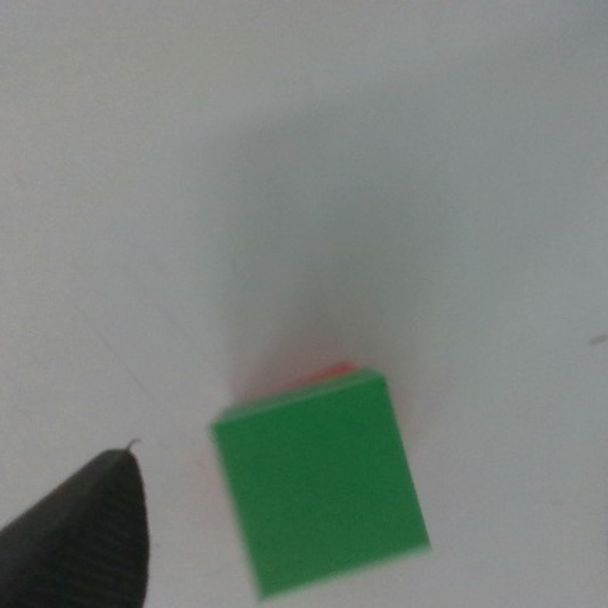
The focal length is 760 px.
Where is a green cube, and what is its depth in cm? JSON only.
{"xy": [320, 482], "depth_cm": 20.3}
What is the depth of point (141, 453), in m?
0.304
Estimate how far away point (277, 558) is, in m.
0.204
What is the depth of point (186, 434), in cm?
30.6
